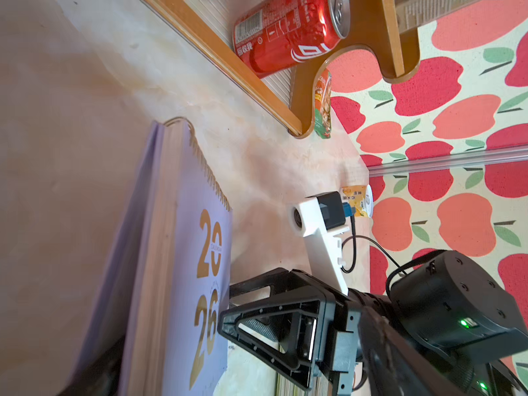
> How far must you still advance to be level with the red can? Roughly is fine.
188 millimeters.
> Calculate the tool-frame translation, excluding approach, that aligns the gripper with the red can. Roughly is fine.
30 millimeters right; 122 millimeters up.
